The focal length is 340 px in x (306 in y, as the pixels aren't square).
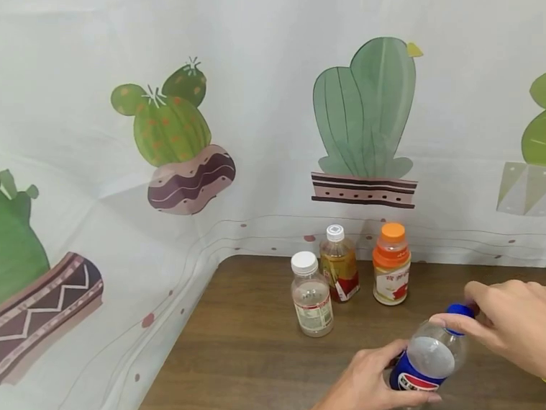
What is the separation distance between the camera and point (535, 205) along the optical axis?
520mm

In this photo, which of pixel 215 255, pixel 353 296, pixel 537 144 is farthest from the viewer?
pixel 215 255

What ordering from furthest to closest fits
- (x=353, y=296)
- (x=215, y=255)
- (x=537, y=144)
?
(x=215, y=255), (x=353, y=296), (x=537, y=144)

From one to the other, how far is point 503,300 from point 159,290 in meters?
0.542

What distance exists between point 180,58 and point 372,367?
19.91 inches

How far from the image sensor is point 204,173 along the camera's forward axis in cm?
64.4

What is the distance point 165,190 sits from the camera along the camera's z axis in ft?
1.998

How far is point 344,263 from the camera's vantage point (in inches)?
23.59

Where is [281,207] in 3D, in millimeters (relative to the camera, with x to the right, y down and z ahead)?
(18, 5, 688)

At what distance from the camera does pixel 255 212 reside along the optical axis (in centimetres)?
72.1

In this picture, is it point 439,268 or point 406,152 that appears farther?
point 439,268

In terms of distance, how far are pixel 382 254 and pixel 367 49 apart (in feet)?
1.156

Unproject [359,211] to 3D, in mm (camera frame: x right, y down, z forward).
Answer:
(166, 14, 645)

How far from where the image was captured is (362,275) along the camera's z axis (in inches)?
27.80

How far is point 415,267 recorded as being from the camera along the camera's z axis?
0.696 meters

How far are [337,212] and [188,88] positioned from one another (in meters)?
0.340

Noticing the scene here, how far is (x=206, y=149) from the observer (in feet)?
2.034

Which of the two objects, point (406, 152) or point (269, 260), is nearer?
point (406, 152)

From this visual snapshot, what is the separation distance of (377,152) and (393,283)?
259mm

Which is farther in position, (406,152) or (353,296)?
(353,296)

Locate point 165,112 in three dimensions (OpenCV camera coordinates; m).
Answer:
(-0.146, -0.143, 0.531)

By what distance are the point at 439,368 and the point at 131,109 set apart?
0.541 meters

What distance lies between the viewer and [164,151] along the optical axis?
0.575m
